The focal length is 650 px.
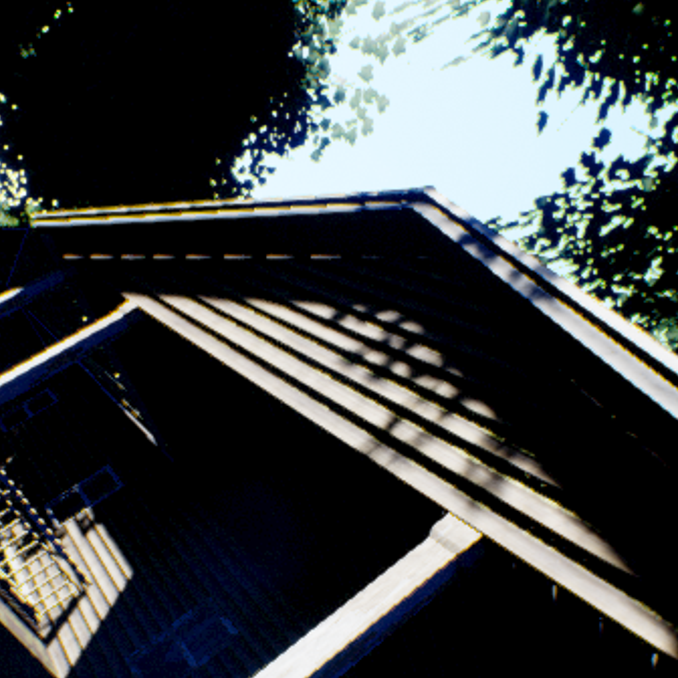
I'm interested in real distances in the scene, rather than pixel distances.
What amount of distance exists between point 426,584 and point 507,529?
52cm

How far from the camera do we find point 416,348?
5.04m

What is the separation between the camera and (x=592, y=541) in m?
3.17

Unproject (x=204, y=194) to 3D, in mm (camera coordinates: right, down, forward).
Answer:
(-7024, -7218, 34871)

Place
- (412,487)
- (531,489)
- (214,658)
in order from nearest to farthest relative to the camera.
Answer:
(531,489) < (412,487) < (214,658)

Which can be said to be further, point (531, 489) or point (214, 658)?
point (214, 658)

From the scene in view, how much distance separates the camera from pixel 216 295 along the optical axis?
22.5 feet

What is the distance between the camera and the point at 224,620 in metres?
9.22

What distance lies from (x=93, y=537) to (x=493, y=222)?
29.2 ft

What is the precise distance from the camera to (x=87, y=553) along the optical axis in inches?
442

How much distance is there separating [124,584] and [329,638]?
864 cm

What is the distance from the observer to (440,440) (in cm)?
408

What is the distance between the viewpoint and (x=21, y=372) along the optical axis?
6585mm

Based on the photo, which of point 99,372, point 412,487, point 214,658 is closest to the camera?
point 412,487

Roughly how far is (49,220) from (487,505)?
7793 mm

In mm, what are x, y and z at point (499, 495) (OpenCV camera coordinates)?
(894, 885, 3575)

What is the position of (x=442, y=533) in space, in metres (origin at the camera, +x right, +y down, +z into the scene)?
(0.56, 1.06, 3.41)

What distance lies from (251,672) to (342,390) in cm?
569

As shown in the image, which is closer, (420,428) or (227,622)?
(420,428)

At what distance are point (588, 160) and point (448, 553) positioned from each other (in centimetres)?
679

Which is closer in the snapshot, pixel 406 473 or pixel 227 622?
pixel 406 473

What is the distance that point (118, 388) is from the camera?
1570cm

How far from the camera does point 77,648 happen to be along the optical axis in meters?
9.40
